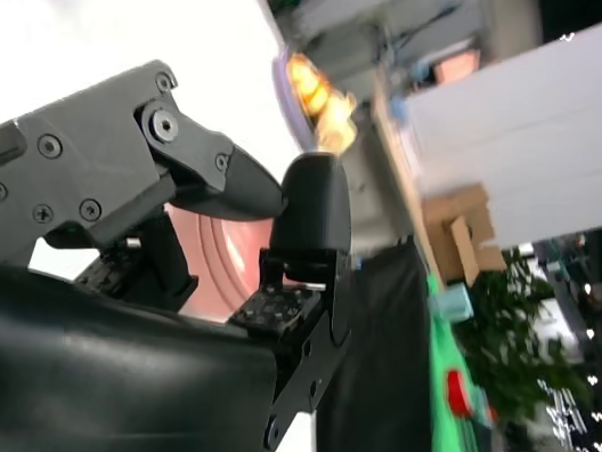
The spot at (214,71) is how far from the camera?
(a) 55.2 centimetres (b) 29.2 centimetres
(a) 55.2 centimetres
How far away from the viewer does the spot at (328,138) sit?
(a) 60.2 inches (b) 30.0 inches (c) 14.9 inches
(b) 30.0 inches
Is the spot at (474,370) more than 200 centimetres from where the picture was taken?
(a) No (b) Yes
(b) Yes
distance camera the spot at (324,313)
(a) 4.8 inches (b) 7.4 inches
(a) 4.8 inches
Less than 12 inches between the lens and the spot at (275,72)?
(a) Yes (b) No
(b) No
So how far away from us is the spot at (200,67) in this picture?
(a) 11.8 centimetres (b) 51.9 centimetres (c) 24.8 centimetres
(b) 51.9 centimetres
